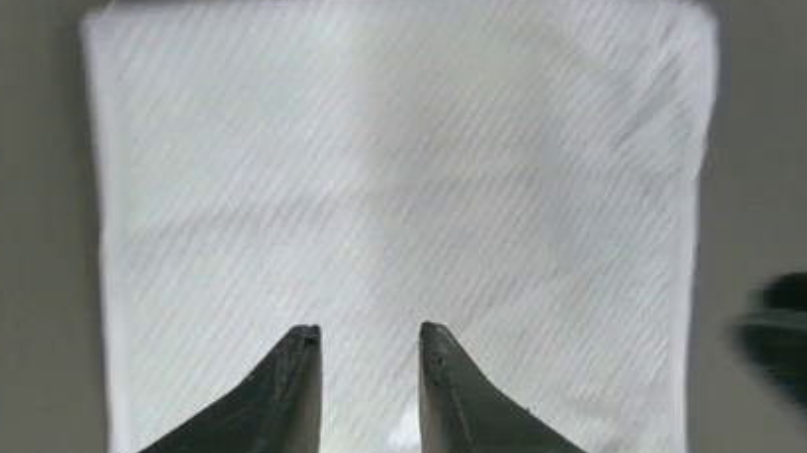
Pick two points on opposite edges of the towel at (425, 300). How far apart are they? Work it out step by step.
Real size ~ 24.3 cm
Edge pixels: (104, 321), (690, 283)
Size in pixels = sqrt((690 - 104)**2 + (321 - 283)**2) = 587 px
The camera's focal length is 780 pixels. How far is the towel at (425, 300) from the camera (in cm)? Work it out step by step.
Depth = focal length * real size / size in pixels = 780 * 24.3 / 587 = 32.3 cm
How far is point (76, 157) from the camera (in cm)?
26.3
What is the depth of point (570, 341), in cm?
32.3
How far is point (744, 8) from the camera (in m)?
0.330
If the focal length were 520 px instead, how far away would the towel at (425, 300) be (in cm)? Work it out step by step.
Depth = focal length * real size / size in pixels = 520 * 24.3 / 587 = 21.5 cm
